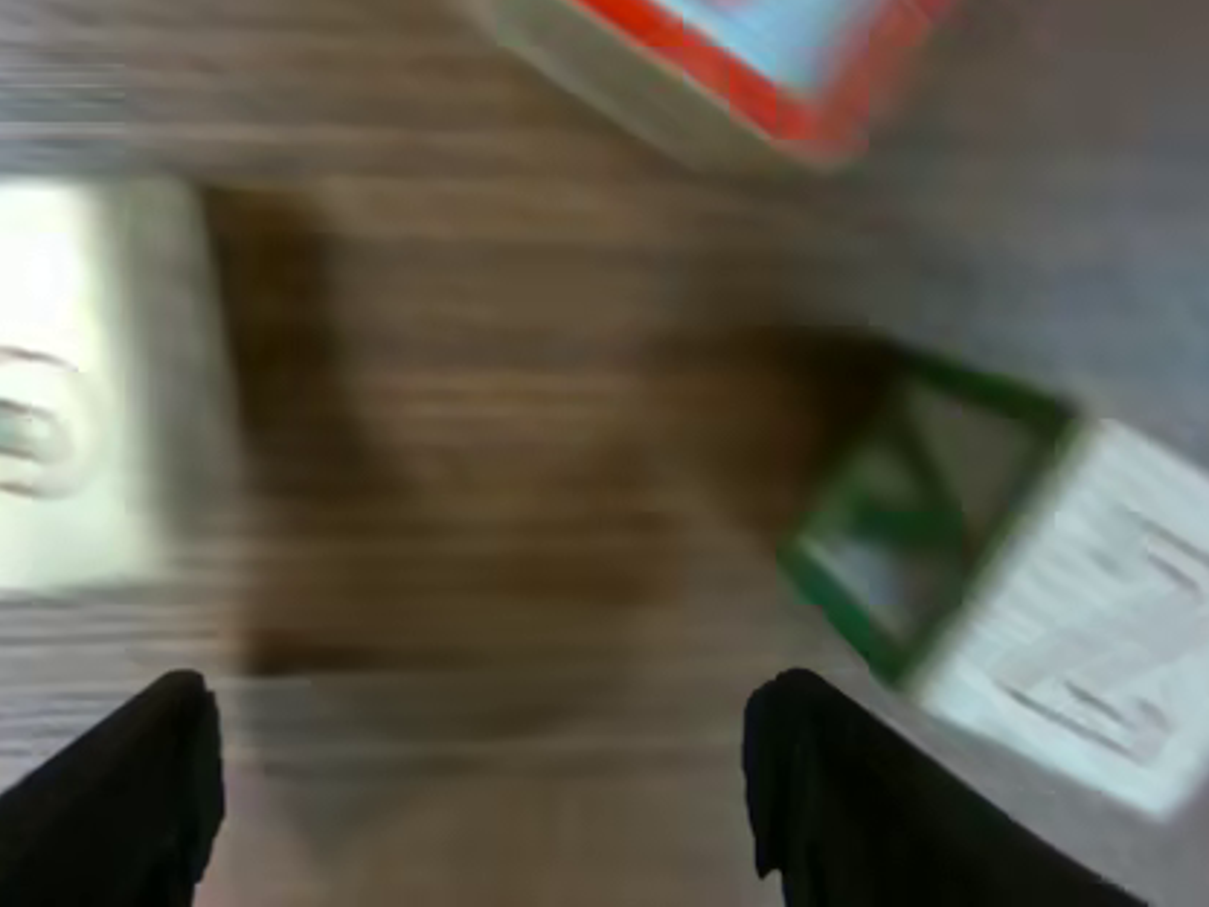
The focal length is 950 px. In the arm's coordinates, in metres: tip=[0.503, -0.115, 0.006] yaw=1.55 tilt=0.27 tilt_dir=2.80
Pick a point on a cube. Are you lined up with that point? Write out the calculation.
Cube: at (1082, 600)
Spot straight below the gripper: (481, 651)
Gap right in the picture ≈ 0.050 m
Gap up in the picture ≈ 0.018 m
Picture right, in the arm's axes = (cos(yaw), sin(yaw)) = (cos(1.55), sin(1.55)) = (0.021, 1.000)
Picture up, in the arm's axes = (-sin(yaw), cos(yaw)) = (-1.000, 0.021)
Move = gap right × picture right + gap up × picture up = 0.050 × (0.021, 1.000) + 0.018 × (-1.000, 0.021) = (-0.017, 0.050) m
Goal = tip + move = (0.503, -0.115) + (-0.017, 0.050) = (0.486, -0.065) m
Length of the move = √((-0.017)² + 0.050²) = 0.053 m
Lined up (within 0.02 m)? 0.053 ≥ 0.02, so no
